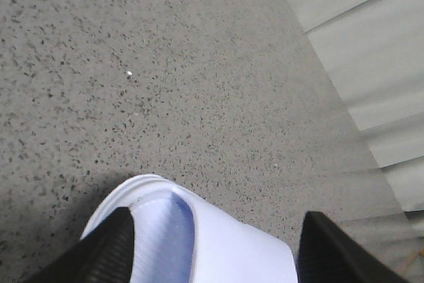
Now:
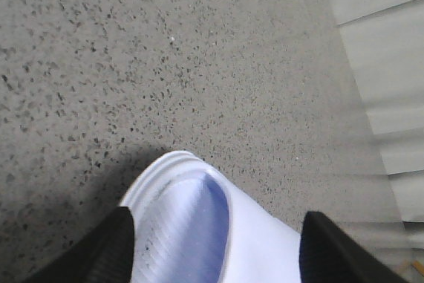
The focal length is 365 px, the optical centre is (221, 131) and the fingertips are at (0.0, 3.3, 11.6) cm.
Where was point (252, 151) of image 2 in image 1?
[225, 164]
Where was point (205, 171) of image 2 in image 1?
[170, 190]
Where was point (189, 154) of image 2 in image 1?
[155, 176]
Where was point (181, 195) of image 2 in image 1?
[149, 215]
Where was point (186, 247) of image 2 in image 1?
[161, 263]
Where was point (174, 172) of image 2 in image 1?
[135, 195]
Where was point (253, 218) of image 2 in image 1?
[222, 226]
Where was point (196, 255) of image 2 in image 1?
[173, 269]
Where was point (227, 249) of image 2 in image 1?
[194, 259]
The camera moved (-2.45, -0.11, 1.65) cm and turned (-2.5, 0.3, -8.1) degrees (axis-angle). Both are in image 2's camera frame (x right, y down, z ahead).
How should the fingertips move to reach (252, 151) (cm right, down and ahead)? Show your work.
Same point in image 1: (225, 164)
Lens distortion: small
Corrected for the turn = (225, 164) rotated by (2.5, -0.3, 8.1) degrees = (220, 148)
Parallax in x = 220 − 252 = -32 px
Pixels from centre = 220 − 221 = -1 px
Depth = (focal length × move right − pixels from centre × move ahead) / parallax = (365 × (-2.45) − (-1) × 1.65) / (-32) = (-894.25 − (-1.65)) / (-32) = -892.6 / (-32) = 27.9 cm
Right of the camera = (x − centre x) × depth / focal length = (252 − 221) × 27.9 / 365 = 2.4 cm
Down from the camera = (y − centre y) × depth / focal length = (151 − 131) × 27.9 / 365 = 1.5 cm
Offset = (right, down, depth) − fingertips = (2.4, 1.5, 27.9) − (0.0, 3.3, 11.6) = (2.4, -1.8, 16.3) cm
Between the fingers? no
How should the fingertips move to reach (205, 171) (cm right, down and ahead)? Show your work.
Same point in image 1: (170, 190)
Lens distortion: small
Corrected for the turn = (170, 190) rotated by (2.5, -0.3, 8.1) degrees = (162, 166)
Parallax in x = 162 − 205 = -43 px
Pixels from centre = 162 − 221 = -59 px
Depth = (focal length × move right − pixels from centre × move ahead) / parallax = (365 × (-2.45) − (-59) × 1.65) / (-43) = (-894.25 − (-97.35)) / (-43) = -796.9 / (-43) = 18.5 cm
Right of the camera = (x − centre x) × depth / focal length = (205 − 221) × 18.5 / 365 = -0.8 cm
Down from the camera = (y − centre y) × depth / focal length = (171 − 131) × 18.5 / 365 = 2.0 cm
Offset = (right, down, depth) − fingertips = (-0.8, 2.0, 18.5) − (0.0, 3.3, 11.6) = (-0.8, -1.3, 6.9) cm
Between the fingers? no
